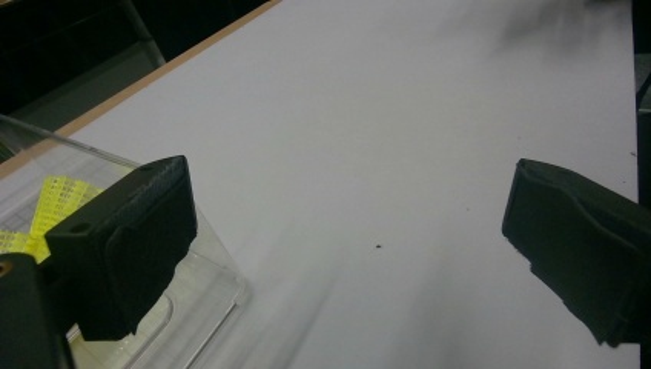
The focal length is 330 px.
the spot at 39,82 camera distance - 1374 mm
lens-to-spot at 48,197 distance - 173 mm
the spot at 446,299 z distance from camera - 158 mm
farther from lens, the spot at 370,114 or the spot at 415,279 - the spot at 370,114
